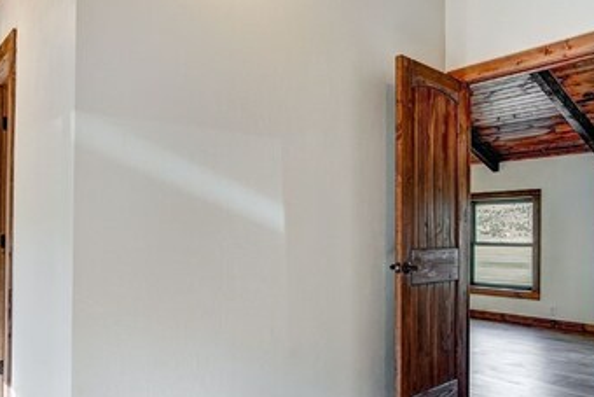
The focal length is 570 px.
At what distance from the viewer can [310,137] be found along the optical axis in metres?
3.04

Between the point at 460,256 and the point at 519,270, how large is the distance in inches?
195

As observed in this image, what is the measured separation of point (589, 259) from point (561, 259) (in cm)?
33

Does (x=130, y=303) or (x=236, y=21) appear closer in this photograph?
(x=130, y=303)

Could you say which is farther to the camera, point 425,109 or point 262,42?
point 425,109

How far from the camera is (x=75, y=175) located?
2125 millimetres

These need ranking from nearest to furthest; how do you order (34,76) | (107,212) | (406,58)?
(107,212) < (34,76) < (406,58)

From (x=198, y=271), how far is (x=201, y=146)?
563 mm

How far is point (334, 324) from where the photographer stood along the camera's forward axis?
3136 mm

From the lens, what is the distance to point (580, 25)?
11.4 ft

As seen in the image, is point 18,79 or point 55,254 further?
point 18,79

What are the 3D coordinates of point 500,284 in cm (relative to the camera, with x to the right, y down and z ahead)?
(283, 123, 851)

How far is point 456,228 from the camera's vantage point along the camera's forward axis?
3.81 meters

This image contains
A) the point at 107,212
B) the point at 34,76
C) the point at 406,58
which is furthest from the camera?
the point at 406,58

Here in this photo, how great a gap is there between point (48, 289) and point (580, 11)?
321 centimetres

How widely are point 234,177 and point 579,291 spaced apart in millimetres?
6273

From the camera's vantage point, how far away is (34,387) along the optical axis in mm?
2477

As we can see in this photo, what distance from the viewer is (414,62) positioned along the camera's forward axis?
342cm

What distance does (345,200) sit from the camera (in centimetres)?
323

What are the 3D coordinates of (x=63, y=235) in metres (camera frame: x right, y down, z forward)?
(-0.95, 0.15, 2.19)

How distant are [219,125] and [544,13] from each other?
7.19 feet

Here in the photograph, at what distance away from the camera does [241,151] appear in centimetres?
268

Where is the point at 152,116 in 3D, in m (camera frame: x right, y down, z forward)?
(-0.62, -0.35, 2.36)
